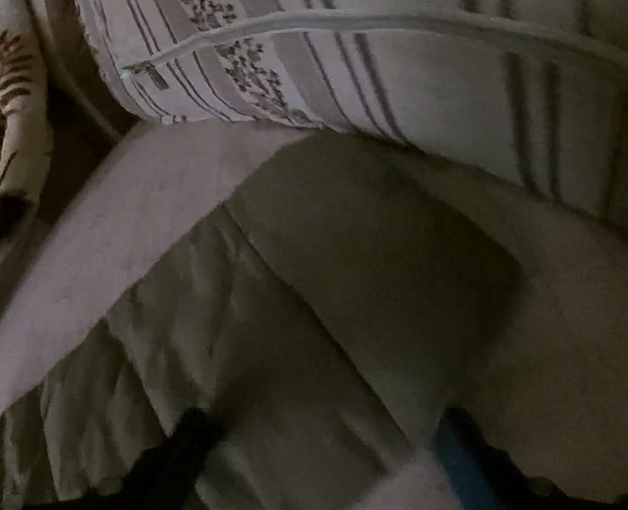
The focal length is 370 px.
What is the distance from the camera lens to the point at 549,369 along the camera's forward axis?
109mm

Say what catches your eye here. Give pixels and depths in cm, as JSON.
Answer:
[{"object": "striped pillow", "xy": [373, 11], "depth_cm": 10.8}]

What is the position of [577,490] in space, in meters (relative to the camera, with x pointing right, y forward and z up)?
(0.091, 0.082, -0.076)

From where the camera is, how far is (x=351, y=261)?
6.19 inches

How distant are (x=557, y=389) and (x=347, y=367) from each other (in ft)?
0.263

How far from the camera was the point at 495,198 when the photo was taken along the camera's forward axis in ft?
0.509

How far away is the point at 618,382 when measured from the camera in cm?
9.5

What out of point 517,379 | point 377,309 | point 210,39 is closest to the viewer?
point 517,379

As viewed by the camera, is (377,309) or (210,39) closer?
(377,309)

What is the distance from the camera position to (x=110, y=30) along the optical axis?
0.210 m

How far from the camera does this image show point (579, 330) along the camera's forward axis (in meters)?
0.111

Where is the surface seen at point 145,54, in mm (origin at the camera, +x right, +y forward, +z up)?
(-117, 213, 146)

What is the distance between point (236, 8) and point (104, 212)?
0.180 metres

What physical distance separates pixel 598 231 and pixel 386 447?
0.130 meters

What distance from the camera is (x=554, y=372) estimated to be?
108mm

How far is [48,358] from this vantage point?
18.6 cm

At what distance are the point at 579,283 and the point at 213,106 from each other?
238mm

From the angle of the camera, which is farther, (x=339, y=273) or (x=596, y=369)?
(x=339, y=273)
